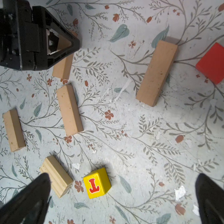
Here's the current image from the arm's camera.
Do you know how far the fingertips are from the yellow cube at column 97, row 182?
13.0 centimetres
